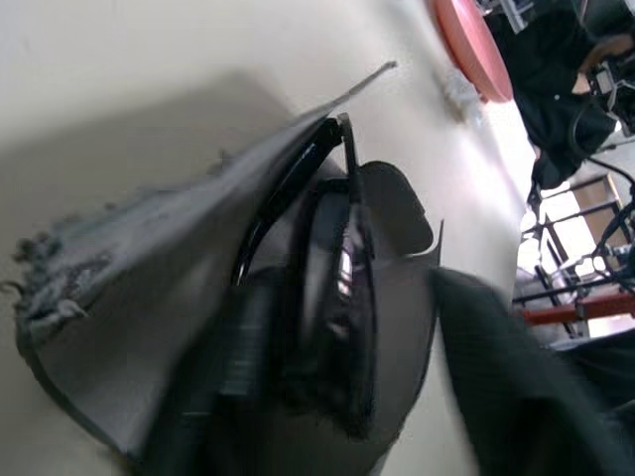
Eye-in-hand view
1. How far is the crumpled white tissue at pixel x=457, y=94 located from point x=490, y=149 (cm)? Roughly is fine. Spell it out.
ten centimetres
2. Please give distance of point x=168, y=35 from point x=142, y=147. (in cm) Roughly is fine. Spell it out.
five centimetres
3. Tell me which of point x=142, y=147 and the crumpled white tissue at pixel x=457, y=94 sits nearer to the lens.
point x=142, y=147
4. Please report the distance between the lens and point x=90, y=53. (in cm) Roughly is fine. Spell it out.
twelve centimetres
